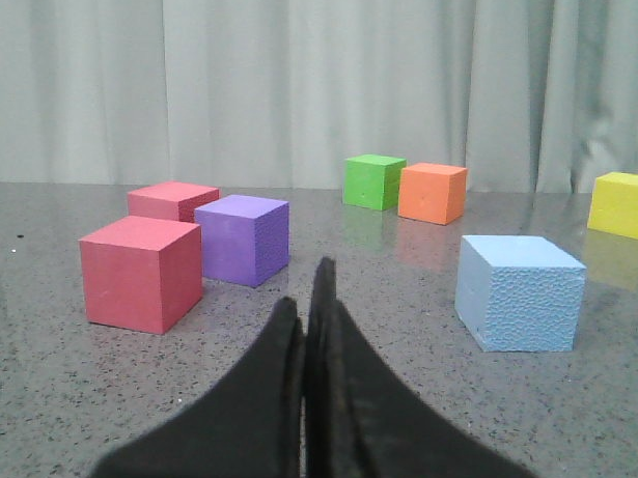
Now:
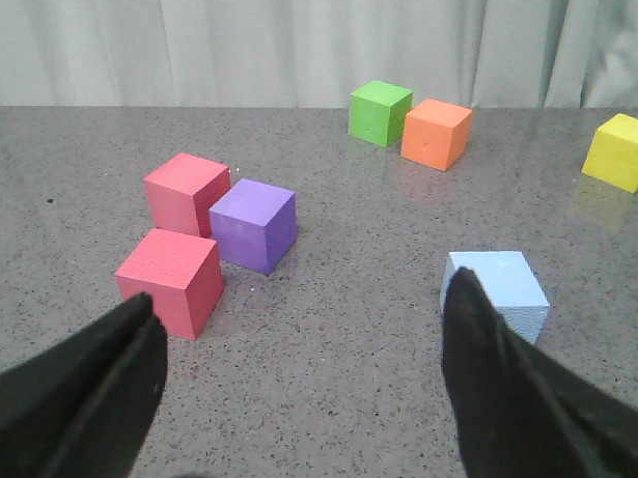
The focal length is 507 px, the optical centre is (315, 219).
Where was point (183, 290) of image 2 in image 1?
[156, 253]
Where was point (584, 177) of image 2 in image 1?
[591, 231]
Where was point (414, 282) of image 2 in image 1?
[423, 295]
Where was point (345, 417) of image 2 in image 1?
hidden
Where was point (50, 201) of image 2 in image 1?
[20, 236]
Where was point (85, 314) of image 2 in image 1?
[34, 313]
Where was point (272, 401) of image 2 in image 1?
hidden
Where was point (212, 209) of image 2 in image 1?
[197, 209]
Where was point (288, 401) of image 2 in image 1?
hidden
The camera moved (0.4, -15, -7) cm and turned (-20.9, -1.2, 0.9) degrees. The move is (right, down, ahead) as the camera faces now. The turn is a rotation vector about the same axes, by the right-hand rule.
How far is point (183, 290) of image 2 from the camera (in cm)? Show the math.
In image 1: (156, 253)
Lens distortion: small
Corrected for the turn = (156, 253) rotated by (20.9, 1.2, -0.9) degrees = (160, 66)
Parallax in y = 66 − 290 = -224 px
Pixels from centre = 66 − 219 = -153 px
Depth = (focal length × move down − pixels from centre × move ahead) / parallax = (507 × (-15) − (-153) × (-7)) / (-224) = (-7605 − 1071) / (-224) = -8676 / (-224) = 38.7 cm
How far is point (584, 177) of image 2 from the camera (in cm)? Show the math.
In image 1: (591, 231)
Lens distortion: small
Corrected for the turn = (591, 231) rotated by (20.9, 1.2, -0.9) degrees = (622, 33)
Parallax in y = 33 − 177 = -144 px
Pixels from centre = 33 − 219 = -186 px
Depth = (focal length × move down − pixels from centre × move ahead) / parallax = (507 × (-15) − (-186) × (-7)) / (-144) = (-7605 − 1302) / (-144) = -8907 / (-144) = 61.9 cm
